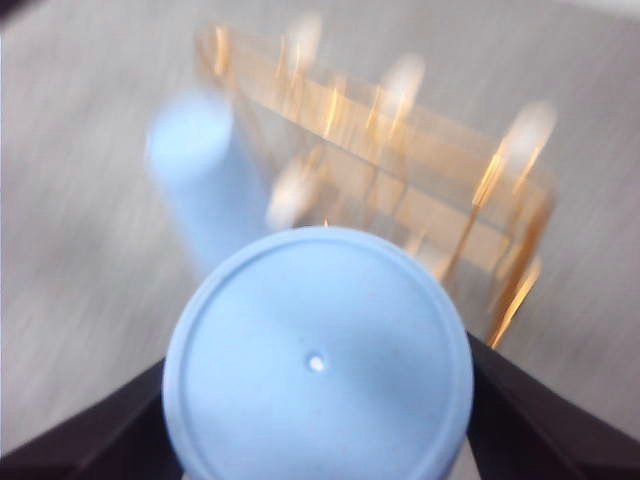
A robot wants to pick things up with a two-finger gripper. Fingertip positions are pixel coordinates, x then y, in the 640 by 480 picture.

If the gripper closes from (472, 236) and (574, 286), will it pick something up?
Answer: Yes

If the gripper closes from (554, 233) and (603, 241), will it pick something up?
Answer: No

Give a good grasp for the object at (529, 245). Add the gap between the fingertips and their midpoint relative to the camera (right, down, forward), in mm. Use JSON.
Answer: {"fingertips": [[500, 230], [554, 248]], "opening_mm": 28, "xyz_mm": [107, 0, 244]}

